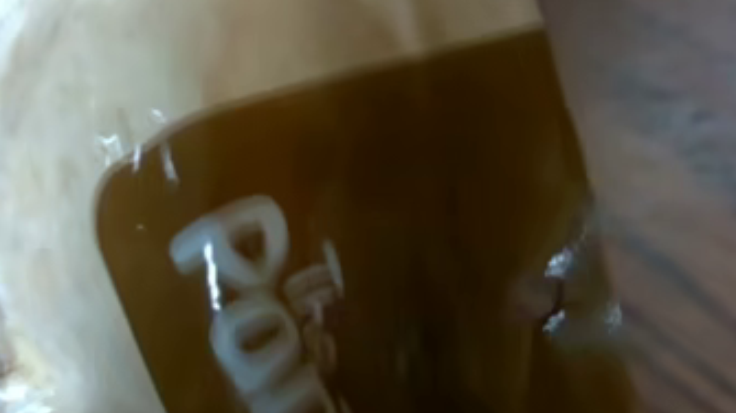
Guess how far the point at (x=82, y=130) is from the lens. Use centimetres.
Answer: Roughly 8.3 cm.
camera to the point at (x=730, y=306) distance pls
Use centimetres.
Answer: Roughly 9.3 cm.
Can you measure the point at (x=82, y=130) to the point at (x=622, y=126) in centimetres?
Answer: Roughly 6.7 cm.
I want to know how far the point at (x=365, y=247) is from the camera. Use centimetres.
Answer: Roughly 8.0 cm.
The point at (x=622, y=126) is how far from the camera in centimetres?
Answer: Roughly 9.3 cm.
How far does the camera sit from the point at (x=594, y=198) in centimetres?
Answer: Roughly 9.4 cm.
